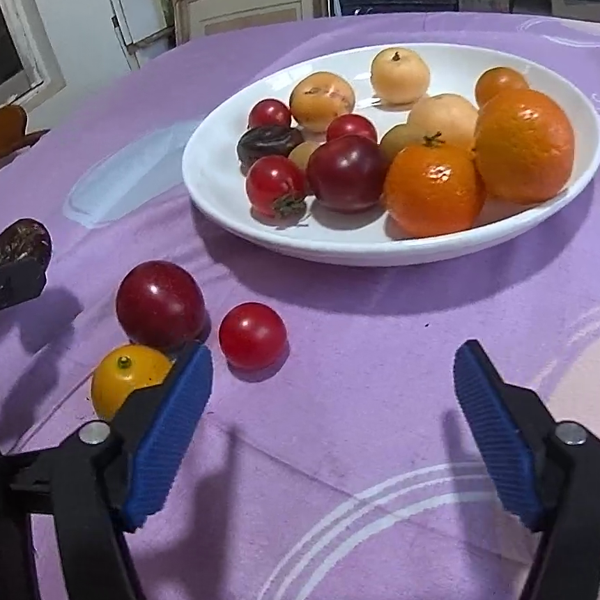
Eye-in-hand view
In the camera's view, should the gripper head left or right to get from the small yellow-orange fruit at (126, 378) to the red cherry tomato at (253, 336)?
Right
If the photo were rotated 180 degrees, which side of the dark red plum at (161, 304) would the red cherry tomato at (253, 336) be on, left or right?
Left
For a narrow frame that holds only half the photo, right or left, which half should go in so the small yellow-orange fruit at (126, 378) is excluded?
Right
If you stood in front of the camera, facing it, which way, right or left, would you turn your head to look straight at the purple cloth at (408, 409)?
Left
